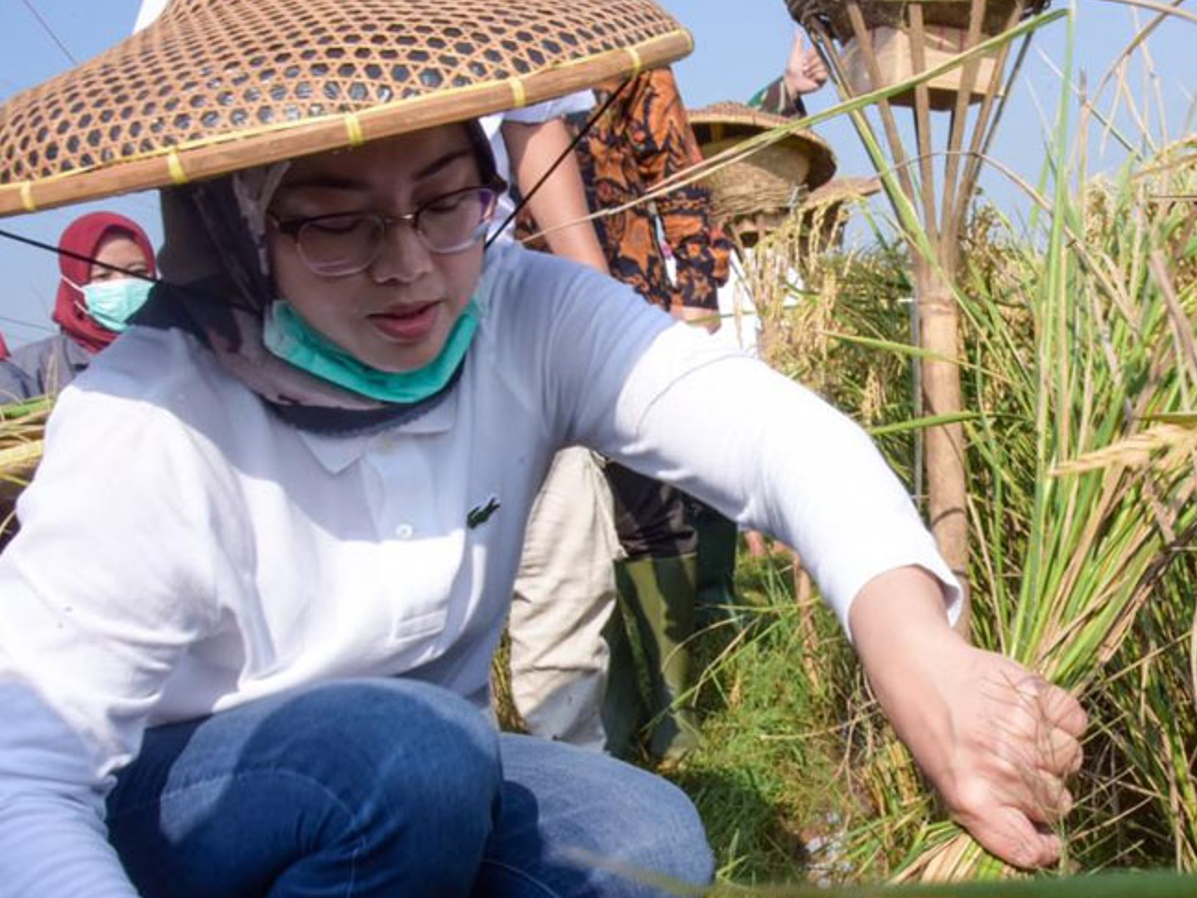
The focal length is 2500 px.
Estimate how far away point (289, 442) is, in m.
1.633
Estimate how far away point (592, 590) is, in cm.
234.9
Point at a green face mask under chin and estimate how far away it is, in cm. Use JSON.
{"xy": [357, 372], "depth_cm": 161.7}
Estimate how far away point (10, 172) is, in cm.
146.1
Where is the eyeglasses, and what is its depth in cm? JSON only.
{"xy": [372, 231], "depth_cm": 156.4}
